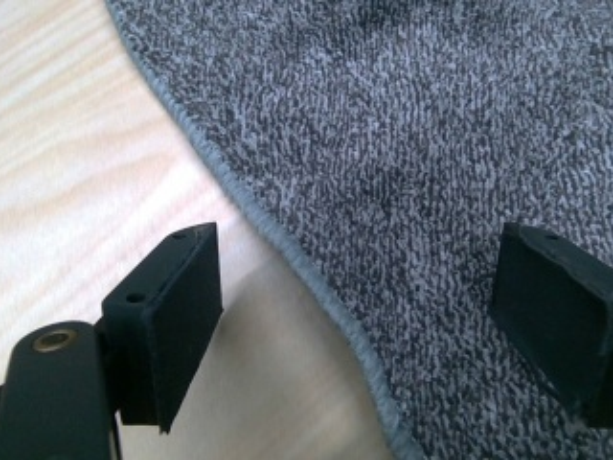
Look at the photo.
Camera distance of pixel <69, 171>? about 5.2 inches
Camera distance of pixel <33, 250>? about 4.8 inches
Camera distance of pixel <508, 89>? about 4.3 inches
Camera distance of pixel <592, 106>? about 4.2 inches
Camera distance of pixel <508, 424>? about 3.2 inches
